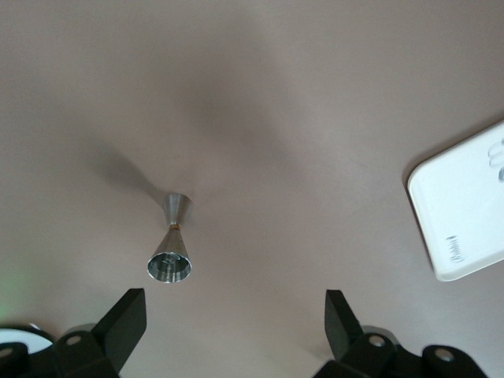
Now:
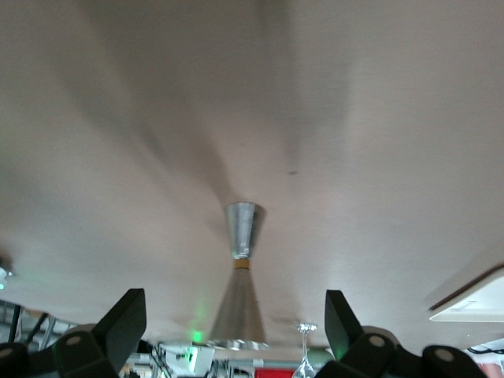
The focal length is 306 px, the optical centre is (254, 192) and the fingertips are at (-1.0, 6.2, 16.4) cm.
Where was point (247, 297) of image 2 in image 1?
[182, 247]
